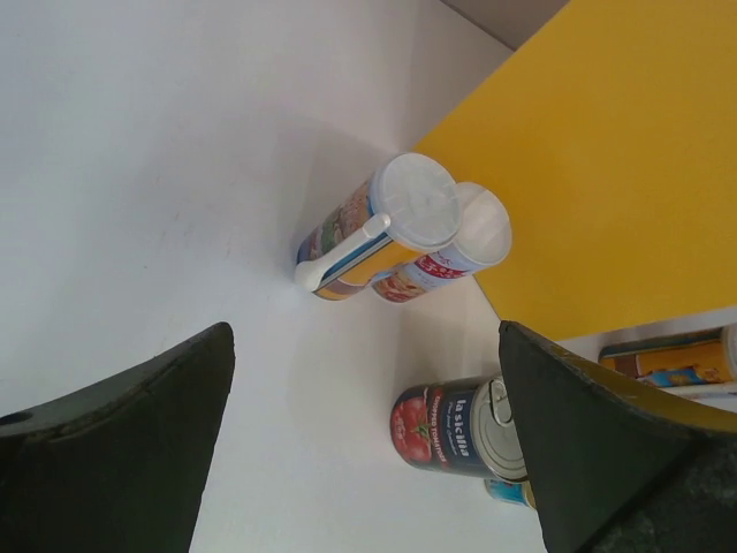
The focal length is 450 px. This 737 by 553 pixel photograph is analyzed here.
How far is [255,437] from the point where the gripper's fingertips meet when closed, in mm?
221

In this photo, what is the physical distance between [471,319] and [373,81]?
0.28m

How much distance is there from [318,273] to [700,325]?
25.55 inches

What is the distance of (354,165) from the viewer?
1.452 feet

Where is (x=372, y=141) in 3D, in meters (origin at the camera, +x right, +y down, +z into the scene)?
(0.001, -0.141, 0.464)

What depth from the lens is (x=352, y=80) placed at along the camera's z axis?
1.559 feet

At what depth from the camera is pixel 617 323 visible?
0.38 m

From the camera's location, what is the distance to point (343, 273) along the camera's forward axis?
0.33m

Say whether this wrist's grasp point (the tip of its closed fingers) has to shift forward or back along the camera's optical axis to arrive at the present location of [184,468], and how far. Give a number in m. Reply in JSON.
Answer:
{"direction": "back", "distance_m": 0.039}

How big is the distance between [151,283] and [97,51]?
0.637ft

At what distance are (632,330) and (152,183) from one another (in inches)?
23.31

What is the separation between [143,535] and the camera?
0.300 feet

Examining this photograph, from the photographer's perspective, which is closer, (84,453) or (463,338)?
(84,453)

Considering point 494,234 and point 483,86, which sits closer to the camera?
point 494,234

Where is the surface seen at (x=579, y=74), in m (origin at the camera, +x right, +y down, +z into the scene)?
(0.147, -0.144, 0.315)

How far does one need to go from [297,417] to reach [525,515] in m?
0.25

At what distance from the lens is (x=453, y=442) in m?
0.31

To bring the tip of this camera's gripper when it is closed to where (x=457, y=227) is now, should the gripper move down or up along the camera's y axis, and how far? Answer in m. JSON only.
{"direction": "up", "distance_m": 0.051}

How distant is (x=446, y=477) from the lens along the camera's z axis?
0.40 m

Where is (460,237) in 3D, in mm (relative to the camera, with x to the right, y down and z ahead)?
(62, -28, 317)

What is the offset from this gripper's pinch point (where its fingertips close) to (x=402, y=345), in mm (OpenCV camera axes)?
(30, 44, 263)

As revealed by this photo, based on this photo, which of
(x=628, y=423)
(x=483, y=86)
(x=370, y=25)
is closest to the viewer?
(x=628, y=423)

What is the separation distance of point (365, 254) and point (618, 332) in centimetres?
43.8

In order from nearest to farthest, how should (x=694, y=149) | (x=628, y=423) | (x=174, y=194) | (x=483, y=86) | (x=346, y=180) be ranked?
(x=628, y=423) < (x=694, y=149) < (x=174, y=194) < (x=483, y=86) < (x=346, y=180)

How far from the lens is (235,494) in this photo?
1.021 ft

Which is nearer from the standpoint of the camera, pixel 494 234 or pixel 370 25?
pixel 494 234

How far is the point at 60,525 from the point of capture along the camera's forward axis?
0.230 ft
